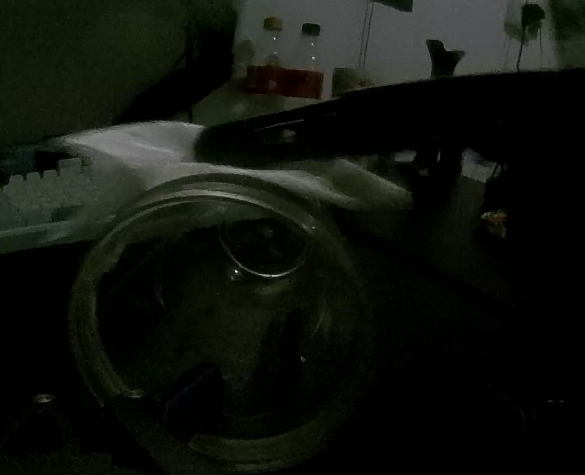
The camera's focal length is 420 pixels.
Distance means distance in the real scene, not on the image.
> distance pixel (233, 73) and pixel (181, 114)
10.7 cm
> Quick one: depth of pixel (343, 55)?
75.0 cm
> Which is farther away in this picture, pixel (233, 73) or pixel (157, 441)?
Pixel (233, 73)
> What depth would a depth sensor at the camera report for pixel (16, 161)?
41.1 cm
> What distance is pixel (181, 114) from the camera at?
61.1 cm
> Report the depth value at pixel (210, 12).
57.6 cm
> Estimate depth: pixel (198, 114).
62.6 cm
